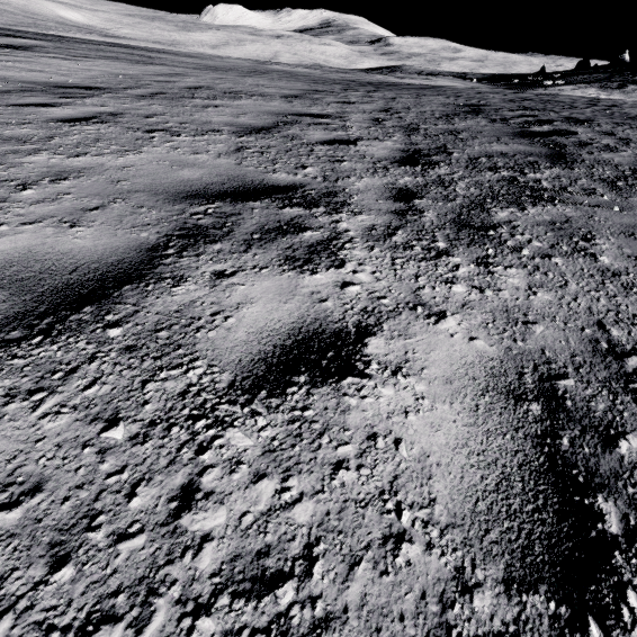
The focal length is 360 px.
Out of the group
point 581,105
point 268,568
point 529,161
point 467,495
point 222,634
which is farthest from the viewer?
point 581,105

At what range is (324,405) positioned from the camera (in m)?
1.41

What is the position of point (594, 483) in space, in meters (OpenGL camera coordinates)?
(0.98, -0.58, -1.31)

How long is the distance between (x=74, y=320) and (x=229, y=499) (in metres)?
1.08

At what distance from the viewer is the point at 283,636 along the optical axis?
90 centimetres

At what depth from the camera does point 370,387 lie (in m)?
1.51

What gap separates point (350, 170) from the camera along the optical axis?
3.80 m

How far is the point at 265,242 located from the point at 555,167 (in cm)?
417

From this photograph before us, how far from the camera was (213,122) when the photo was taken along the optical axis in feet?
16.4

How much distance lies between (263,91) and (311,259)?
310 inches

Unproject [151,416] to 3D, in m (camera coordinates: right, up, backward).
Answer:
(-0.59, -0.35, -1.28)

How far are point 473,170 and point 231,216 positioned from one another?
3106mm

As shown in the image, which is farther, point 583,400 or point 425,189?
point 425,189

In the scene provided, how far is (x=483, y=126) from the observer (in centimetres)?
657

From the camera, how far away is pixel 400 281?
7.03 feet

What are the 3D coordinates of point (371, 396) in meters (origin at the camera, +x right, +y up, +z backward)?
(0.22, -0.31, -1.47)

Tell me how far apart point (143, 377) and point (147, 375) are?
2 cm

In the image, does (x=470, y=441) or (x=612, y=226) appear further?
(x=612, y=226)

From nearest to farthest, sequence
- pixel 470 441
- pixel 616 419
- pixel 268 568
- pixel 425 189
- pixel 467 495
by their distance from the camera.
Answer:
pixel 268 568 → pixel 467 495 → pixel 470 441 → pixel 616 419 → pixel 425 189

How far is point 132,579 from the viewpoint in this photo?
936mm

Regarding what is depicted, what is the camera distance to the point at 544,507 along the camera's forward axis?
1223mm

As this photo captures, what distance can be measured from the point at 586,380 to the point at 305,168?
3.06 metres

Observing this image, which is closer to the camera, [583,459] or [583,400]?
[583,459]
